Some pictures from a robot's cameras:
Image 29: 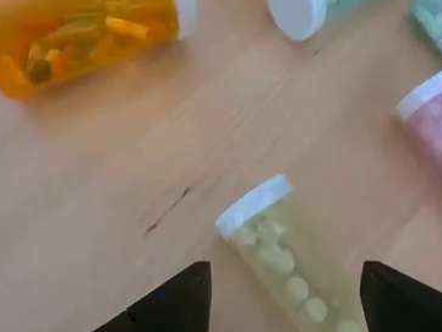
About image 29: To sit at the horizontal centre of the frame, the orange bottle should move right.
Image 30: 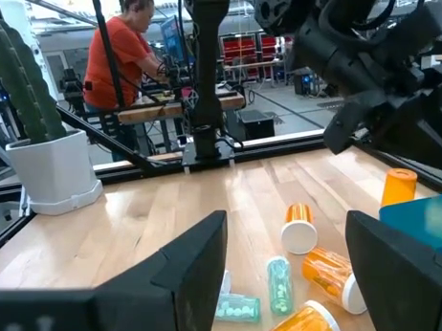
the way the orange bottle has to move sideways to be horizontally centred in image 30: left.
